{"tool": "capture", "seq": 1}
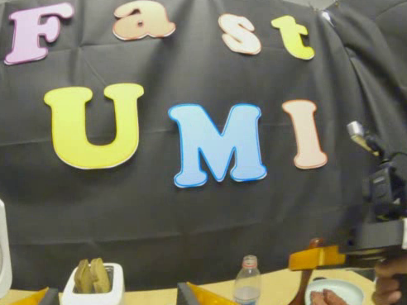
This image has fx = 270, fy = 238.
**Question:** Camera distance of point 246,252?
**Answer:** 97.2 centimeters.

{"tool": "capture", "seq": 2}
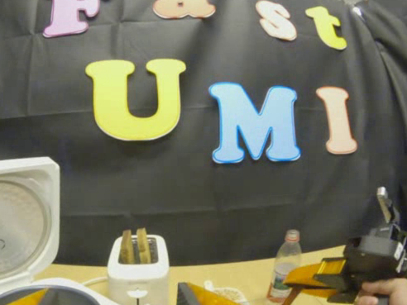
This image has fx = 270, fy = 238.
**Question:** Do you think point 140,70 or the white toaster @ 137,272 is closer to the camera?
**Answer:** The white toaster @ 137,272.

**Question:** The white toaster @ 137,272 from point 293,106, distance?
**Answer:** 87.9 centimeters.

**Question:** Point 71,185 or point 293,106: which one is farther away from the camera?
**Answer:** Point 293,106.

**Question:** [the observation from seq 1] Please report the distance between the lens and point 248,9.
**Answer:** 110.1 centimeters.

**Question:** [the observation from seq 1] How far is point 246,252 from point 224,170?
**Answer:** 37.5 centimeters.

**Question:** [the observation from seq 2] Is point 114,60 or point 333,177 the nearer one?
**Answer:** Point 114,60.

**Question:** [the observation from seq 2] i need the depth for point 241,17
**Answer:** 99.9 centimeters.

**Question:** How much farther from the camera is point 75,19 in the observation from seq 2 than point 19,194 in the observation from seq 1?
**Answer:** 11.7 centimeters.

